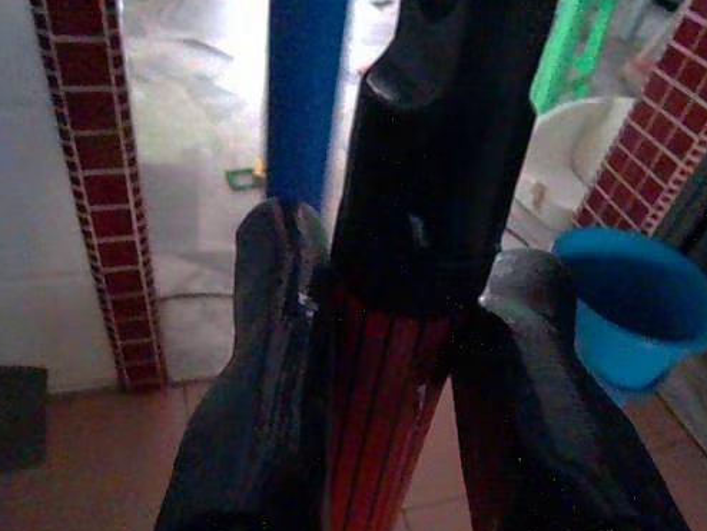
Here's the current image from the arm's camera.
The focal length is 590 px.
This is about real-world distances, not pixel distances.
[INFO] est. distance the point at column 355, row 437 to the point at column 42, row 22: 56.6 cm
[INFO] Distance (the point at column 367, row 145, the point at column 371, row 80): 0.7 cm
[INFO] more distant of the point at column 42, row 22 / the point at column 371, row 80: the point at column 42, row 22
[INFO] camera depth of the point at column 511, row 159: 6.7 cm
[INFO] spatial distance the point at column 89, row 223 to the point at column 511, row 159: 69.4 cm
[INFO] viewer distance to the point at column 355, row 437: 9.6 cm
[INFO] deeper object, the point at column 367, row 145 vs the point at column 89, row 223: the point at column 89, row 223
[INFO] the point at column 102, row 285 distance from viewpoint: 74.9 cm
